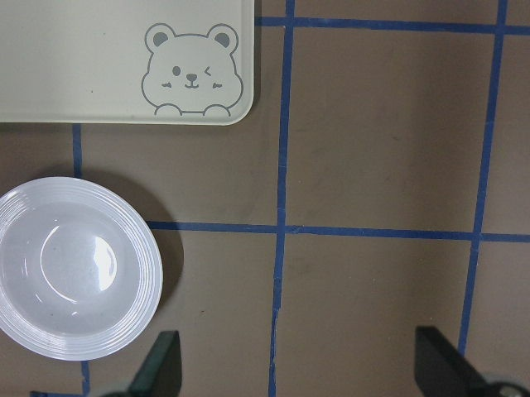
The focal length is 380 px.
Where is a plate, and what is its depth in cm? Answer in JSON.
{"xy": [74, 270], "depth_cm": 47.4}
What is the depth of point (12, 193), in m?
0.432
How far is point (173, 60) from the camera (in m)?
0.435
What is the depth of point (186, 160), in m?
0.456
